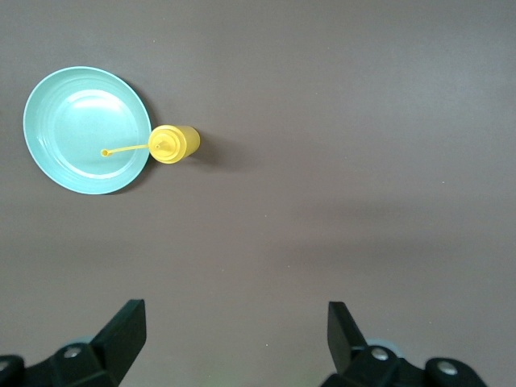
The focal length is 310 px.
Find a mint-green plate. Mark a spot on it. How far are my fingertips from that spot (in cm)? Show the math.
Where the fingertips would meet: pixel (239, 308), depth: about 16.4 cm
Mint-green plate: pixel (83, 112), depth: about 50.1 cm
Ahead = object depth - fingertip depth = 50.1 - 16.4 = 33.7 cm
Right of the fingertips: about -27.5 cm
Down from the fingertips: about -19.3 cm
Straight-line distance = sqrt(ahead^2 + right^2 + down^2) = sqrt(33.7^2 + (-27.5)^2 + (-19.3)^2) = 47.6 cm
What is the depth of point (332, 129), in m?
0.526
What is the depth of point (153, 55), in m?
0.493
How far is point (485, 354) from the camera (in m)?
0.631
